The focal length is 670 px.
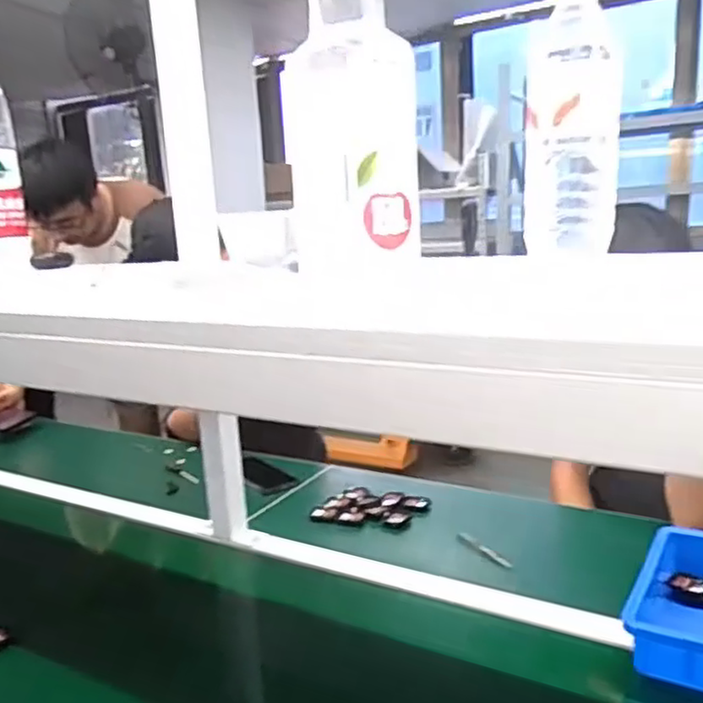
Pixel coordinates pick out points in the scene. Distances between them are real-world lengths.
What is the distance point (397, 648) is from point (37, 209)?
1220 millimetres

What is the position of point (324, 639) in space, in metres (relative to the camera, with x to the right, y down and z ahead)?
(-0.043, 0.448, 1.021)

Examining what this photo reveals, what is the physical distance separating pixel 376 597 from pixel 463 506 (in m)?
0.208

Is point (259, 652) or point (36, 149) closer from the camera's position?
point (259, 652)

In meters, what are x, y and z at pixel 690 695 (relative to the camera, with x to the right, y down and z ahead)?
(0.365, 0.372, 0.717)

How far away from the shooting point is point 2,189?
36.27 inches

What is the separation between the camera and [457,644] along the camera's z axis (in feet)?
3.651

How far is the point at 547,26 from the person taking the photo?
0.553m

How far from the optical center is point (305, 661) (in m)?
1.017

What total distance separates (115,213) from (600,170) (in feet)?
4.815

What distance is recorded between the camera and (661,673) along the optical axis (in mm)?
658

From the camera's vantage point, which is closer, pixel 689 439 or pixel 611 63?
pixel 611 63

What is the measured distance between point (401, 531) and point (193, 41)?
76.1 cm

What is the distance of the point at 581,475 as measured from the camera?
1.307 m

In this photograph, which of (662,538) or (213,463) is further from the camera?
(213,463)

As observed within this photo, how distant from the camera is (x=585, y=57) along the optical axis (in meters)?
0.531

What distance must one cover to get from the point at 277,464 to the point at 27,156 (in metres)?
0.875

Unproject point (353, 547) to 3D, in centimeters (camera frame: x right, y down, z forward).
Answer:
(0.3, 31.0, 104.1)

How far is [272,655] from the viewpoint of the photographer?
1037 mm

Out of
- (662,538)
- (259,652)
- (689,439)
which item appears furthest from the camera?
(259,652)

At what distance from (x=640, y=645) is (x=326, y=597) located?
50.1cm

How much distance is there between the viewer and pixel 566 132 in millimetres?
547

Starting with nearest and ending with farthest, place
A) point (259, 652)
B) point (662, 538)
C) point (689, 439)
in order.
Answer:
point (662, 538)
point (689, 439)
point (259, 652)
